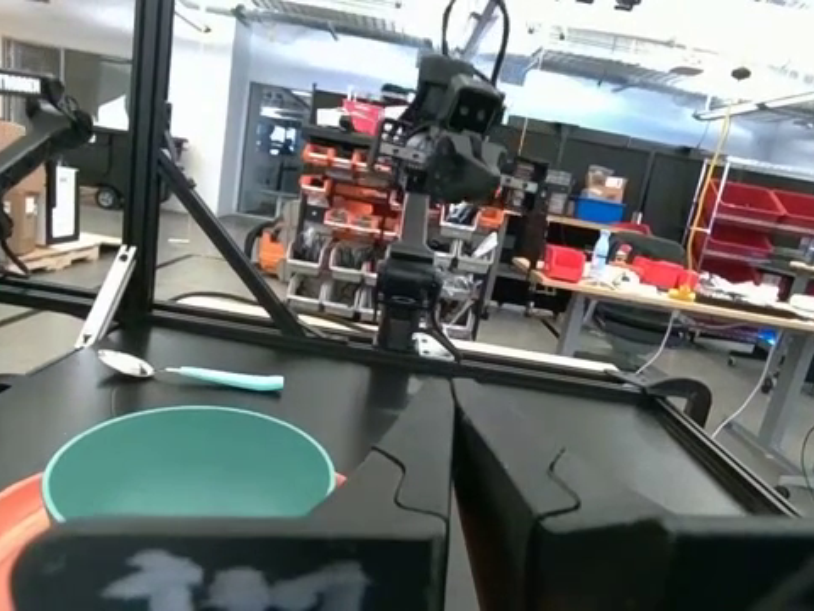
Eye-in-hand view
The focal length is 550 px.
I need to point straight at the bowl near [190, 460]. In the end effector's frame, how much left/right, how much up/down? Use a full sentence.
It's 14 centimeters left and 16 centimeters down in the gripper's frame.
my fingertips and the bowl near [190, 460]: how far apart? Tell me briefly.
Around 29 centimeters to the bowl.
